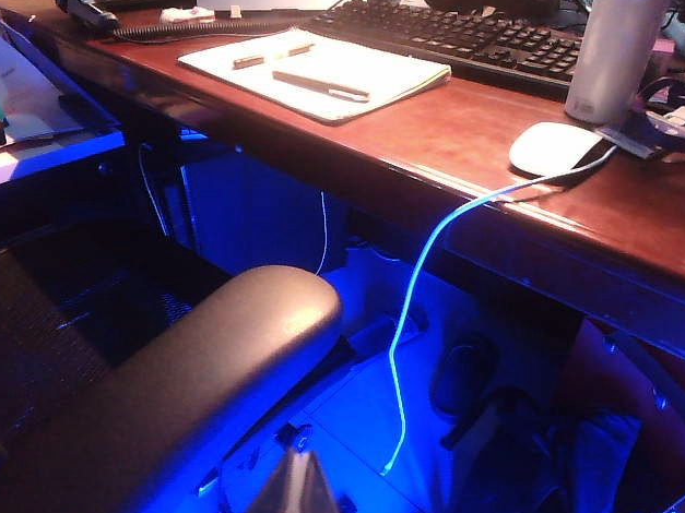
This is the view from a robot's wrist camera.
Is the surface at (255,200) less than 200 centimetres from the camera?
=> yes
Could you tell me how far apart the surface at (255,200) and the surface at (187,230) really are? (in cm) Round it.
=> 18 centimetres
Which object lies further away from the lens, the surface at (241,69) or the surface at (398,489)?
=> the surface at (398,489)
